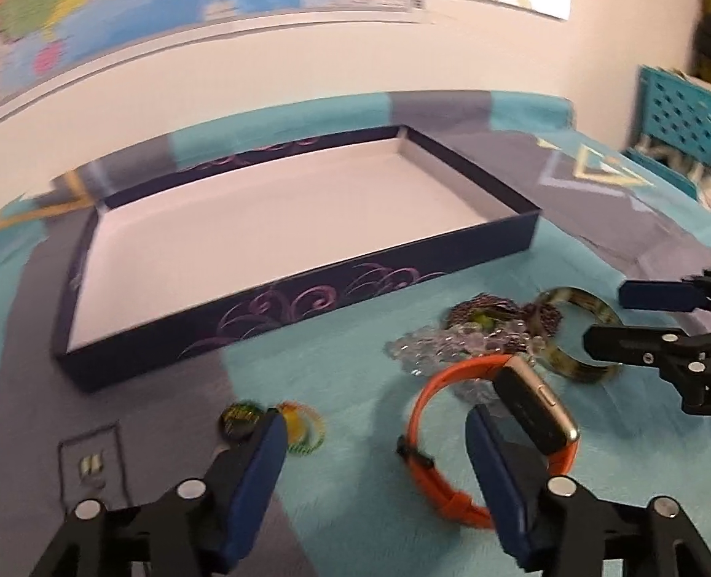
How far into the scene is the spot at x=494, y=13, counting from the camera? 15.9 in
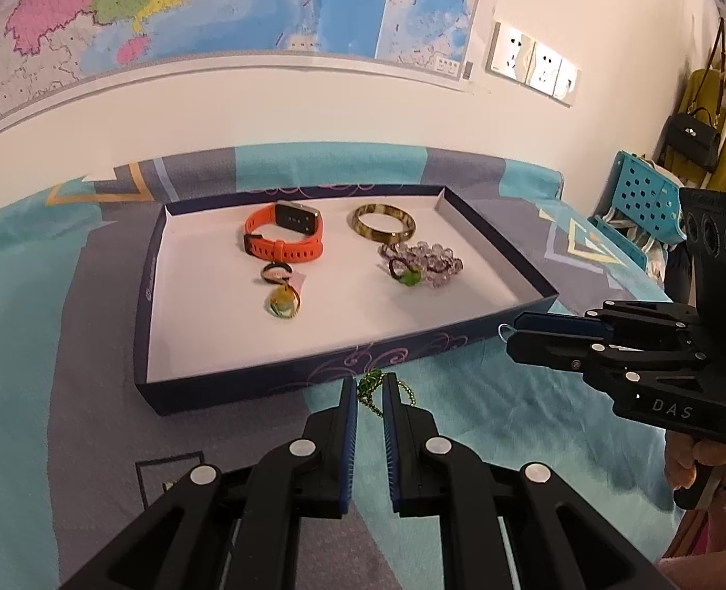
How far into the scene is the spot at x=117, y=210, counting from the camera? 11.0 in
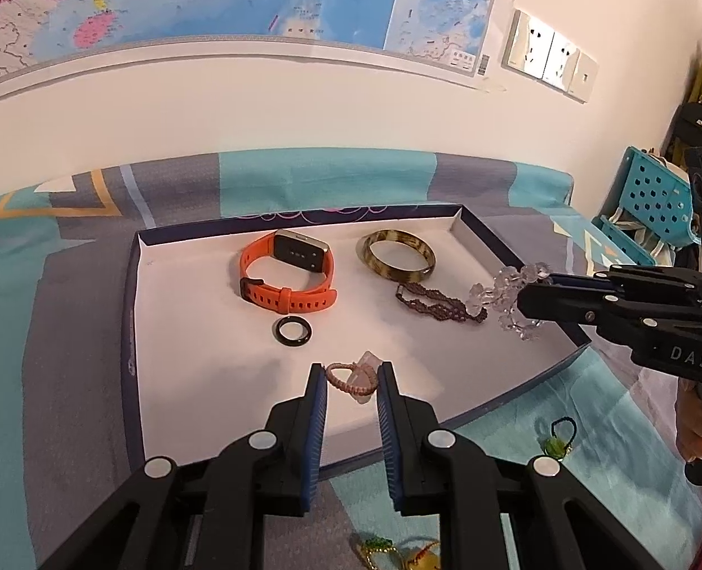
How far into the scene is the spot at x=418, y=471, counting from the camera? 2.8 in
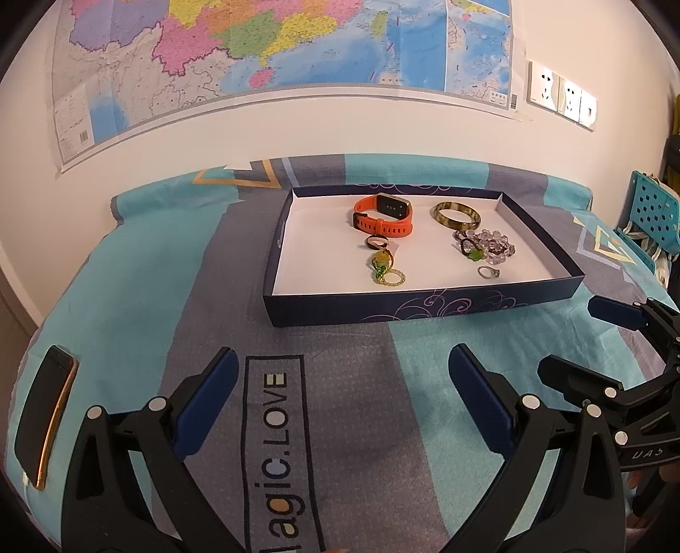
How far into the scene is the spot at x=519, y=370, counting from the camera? 5.8 in
